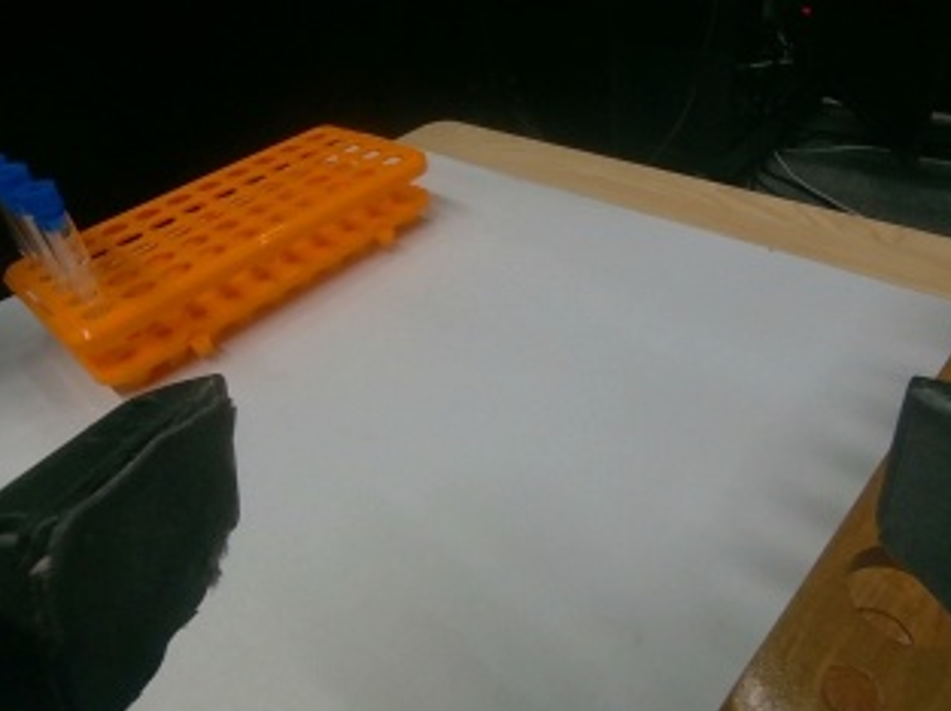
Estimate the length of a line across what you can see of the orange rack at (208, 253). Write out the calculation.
True size ~ 23.6 cm
Edges: (55, 334), (422, 159)
Size in pixels = sqrt((422 - 55)**2 + (334 - 159)**2) = 407 px
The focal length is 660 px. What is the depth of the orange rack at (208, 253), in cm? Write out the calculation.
Distance from the camera = focal length * true size / size in pixels = 660 * 23.6 / 407 = 38.3 cm
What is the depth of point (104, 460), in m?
0.07
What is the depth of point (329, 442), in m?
0.31
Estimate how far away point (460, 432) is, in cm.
30.5
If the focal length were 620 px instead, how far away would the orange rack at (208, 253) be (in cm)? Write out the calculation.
Distance from the camera = focal length * true size / size in pixels = 620 * 23.6 / 407 = 36.0 cm
